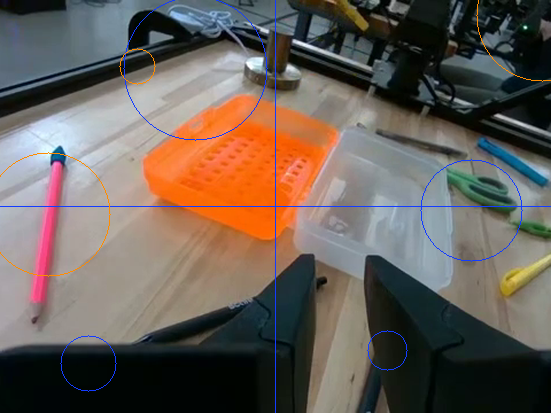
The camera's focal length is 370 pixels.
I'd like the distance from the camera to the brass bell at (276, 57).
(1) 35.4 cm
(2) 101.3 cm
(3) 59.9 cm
3
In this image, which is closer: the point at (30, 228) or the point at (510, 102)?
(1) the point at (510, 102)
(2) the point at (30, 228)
2
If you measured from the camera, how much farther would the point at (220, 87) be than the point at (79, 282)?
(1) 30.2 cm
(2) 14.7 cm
1
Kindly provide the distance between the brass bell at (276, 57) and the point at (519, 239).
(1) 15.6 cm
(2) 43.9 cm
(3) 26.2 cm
2
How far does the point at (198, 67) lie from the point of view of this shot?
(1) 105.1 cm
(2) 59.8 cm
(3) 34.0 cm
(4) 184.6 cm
2
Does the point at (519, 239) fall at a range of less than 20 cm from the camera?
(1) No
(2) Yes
1
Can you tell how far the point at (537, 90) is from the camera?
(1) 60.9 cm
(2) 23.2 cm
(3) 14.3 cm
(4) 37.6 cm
1
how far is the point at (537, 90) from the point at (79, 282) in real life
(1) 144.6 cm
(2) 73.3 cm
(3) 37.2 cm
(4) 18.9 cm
2
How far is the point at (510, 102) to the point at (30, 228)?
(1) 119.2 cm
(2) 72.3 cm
2
